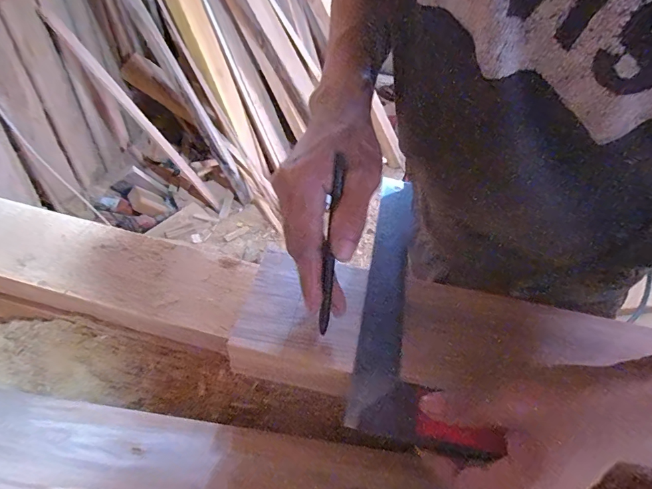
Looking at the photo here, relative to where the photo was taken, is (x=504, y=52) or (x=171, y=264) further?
(x=171, y=264)

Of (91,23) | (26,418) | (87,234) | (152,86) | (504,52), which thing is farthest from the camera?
(152,86)

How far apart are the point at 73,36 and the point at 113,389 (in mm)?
1470

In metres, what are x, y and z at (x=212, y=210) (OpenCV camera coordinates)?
(-0.496, -0.149, 1.744)

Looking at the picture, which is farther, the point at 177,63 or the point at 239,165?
the point at 239,165

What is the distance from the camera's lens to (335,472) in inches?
12.68

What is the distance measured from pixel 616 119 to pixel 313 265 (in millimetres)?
198

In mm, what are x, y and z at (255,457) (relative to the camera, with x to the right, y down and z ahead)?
(-60, 181, 340)

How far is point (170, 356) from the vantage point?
0.451 metres

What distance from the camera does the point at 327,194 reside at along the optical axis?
287mm

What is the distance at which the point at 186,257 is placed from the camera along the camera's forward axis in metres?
0.502

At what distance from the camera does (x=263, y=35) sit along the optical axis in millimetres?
1532

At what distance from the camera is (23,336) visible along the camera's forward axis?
48.9 cm

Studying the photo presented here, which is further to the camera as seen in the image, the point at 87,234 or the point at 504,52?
the point at 87,234

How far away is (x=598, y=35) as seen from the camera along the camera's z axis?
0.575ft

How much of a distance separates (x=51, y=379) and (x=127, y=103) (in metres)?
1.501

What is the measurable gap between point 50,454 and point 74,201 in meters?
1.381

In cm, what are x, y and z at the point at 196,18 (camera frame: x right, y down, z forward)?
(-49.4, -86.2, 150.5)

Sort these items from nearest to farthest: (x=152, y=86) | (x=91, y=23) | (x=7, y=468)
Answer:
1. (x=7, y=468)
2. (x=91, y=23)
3. (x=152, y=86)

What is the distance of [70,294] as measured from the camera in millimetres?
456

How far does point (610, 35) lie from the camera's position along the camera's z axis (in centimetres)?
17.2

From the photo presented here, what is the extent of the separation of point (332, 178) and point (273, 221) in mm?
1467

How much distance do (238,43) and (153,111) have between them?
0.478m
